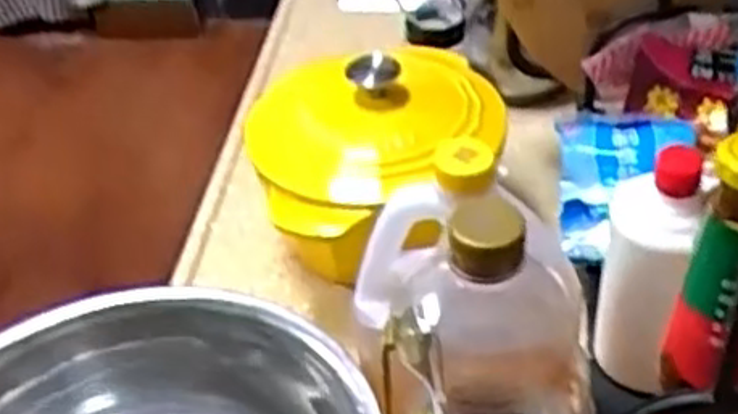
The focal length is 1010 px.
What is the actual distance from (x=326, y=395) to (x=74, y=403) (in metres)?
0.16

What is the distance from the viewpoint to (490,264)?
0.44 metres

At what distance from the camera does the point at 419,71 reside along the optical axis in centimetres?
80.8

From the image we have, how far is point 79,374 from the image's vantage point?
0.67 m

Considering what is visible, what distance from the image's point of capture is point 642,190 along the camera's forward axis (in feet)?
2.07

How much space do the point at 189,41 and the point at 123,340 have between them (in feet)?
5.94

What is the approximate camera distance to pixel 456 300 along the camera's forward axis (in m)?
0.54

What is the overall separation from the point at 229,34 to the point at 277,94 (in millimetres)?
1608

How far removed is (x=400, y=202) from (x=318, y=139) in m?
0.21

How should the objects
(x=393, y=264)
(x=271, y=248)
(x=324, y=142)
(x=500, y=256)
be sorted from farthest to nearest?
(x=271, y=248) > (x=324, y=142) > (x=393, y=264) > (x=500, y=256)

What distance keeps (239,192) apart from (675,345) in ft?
1.54

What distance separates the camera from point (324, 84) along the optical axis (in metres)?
0.78

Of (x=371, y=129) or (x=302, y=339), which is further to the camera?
(x=371, y=129)

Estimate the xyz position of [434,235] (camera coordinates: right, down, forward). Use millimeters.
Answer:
(39, 17, 592)

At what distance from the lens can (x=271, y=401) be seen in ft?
2.17

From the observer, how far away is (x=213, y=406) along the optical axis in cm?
67.3

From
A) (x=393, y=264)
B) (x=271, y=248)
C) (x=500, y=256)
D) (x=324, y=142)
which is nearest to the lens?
(x=500, y=256)

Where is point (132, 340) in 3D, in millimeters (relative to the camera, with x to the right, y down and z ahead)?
(-154, 88, 687)

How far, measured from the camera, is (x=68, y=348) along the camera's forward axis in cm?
67.7

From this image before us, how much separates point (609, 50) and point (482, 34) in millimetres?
217

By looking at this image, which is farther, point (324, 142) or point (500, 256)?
point (324, 142)

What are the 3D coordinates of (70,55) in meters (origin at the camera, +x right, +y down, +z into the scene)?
(-0.682, -0.350, 2.405)

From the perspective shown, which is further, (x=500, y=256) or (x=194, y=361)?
(x=194, y=361)
